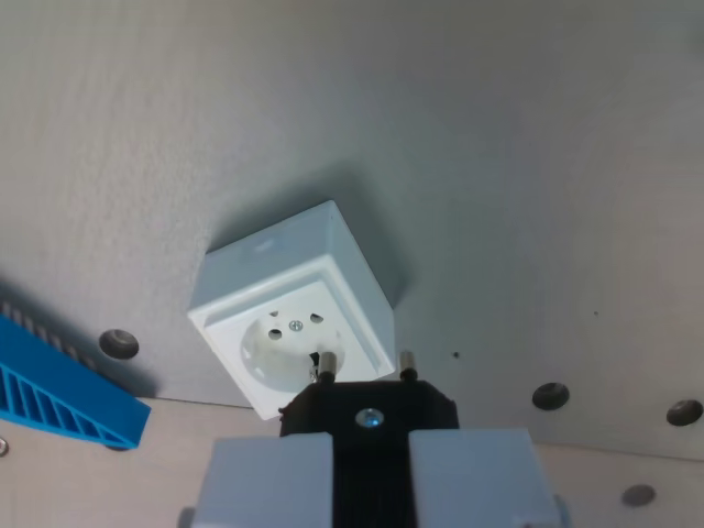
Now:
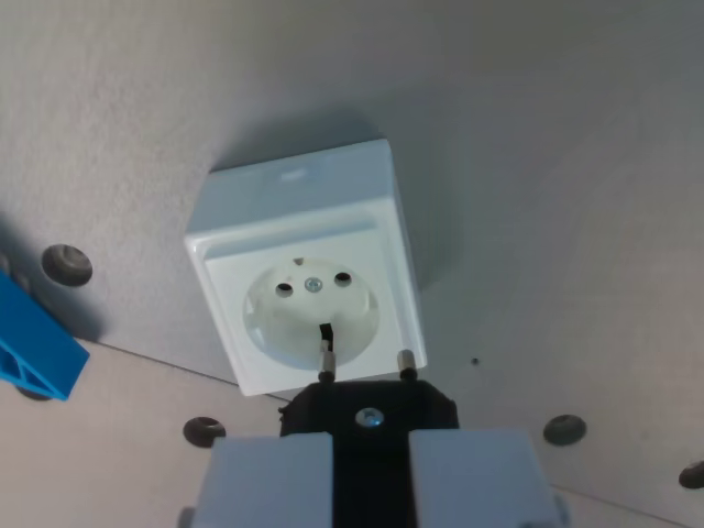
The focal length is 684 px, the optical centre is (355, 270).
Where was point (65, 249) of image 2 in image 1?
[116, 331]
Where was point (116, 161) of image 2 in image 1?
[135, 260]
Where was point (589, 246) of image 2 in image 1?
[518, 247]
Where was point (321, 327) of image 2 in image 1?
[311, 355]
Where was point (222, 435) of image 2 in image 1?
hidden
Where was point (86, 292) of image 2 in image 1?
[138, 360]
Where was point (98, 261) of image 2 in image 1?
[141, 336]
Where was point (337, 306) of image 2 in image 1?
[317, 338]
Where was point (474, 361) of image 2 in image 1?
[455, 354]
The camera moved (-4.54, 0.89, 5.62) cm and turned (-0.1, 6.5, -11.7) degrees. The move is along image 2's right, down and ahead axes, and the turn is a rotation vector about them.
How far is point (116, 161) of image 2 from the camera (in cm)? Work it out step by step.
In image 1: (135, 260)
Lens distortion: small
Corrected for the turn = (135, 260) rotated by (0.1, -6.5, 11.7) degrees = (53, 204)
Shift in x = 53 - 116 = -63 px
Pixels from centre = 53 - 355 = -302 px
Depth = (focal length × move right - pixels from centre × move ahead) / shift = (684 × (-4.54) - (-302) × 5.62) / (-63) = (-3105.36 - (-1697.24)) / (-63) = -1408.12 / (-63) = 22.4 cm
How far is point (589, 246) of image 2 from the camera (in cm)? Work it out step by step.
In image 1: (518, 247)
Lens distortion: small
Corrected for the turn = (518, 247) rotated by (0.1, -6.5, 11.7) degrees = (440, 271)
Shift in x = 440 - 589 = -149 px
Pixels from centre = 440 - 355 = 85 px
Depth = (focal length × move right - pixels from centre × move ahead) / shift = (684 × (-4.54) - 85 × 5.62) / (-149) = (-3105.36 - 477.7) / (-149) = -3583.06 / (-149) = 24.0 cm
